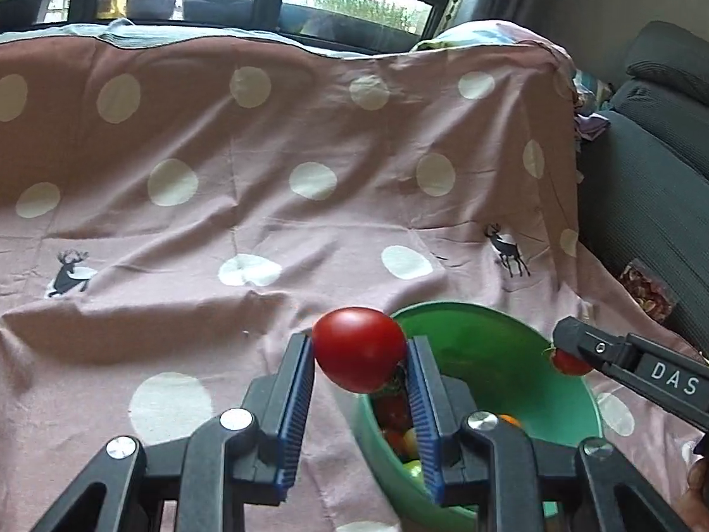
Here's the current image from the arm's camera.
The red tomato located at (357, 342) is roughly 3.0 cm across.
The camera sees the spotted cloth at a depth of 36.7 cm.
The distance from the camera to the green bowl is 35.1 cm.
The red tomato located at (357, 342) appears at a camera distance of 12.0 cm.
